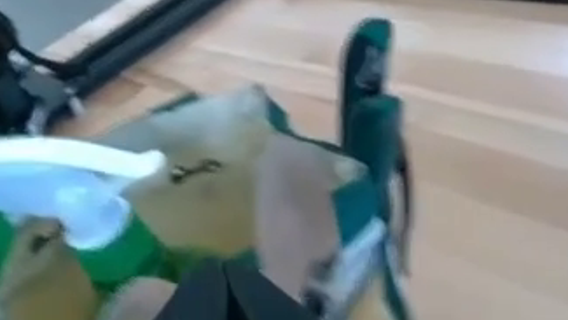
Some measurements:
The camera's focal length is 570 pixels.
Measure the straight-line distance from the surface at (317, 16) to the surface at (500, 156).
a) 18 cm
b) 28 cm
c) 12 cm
b) 28 cm
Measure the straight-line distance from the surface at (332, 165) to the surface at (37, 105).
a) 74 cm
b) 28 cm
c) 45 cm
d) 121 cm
c) 45 cm
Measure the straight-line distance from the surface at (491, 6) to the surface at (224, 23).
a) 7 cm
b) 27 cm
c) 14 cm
b) 27 cm
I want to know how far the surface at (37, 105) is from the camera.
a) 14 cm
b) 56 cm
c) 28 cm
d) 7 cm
b) 56 cm
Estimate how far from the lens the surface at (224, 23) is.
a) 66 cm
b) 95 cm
a) 66 cm
